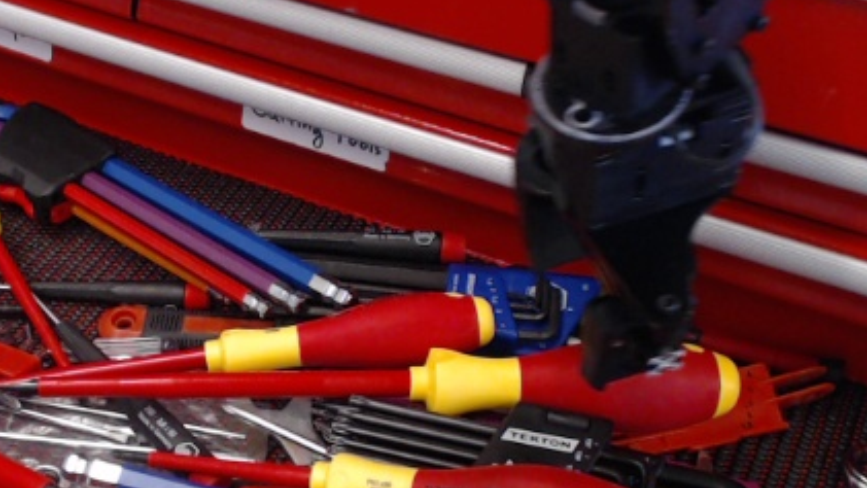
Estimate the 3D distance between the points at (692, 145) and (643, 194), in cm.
2.0
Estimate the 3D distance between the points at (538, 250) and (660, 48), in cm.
13.3
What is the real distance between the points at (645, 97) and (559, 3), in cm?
3.3
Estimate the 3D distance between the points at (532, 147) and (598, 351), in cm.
7.1
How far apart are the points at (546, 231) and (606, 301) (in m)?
0.059
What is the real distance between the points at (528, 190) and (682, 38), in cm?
11.5
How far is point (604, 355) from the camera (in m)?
0.370
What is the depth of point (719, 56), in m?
0.308
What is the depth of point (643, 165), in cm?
33.7
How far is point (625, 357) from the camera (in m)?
0.372
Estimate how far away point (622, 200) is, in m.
0.348
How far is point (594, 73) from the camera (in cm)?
31.2
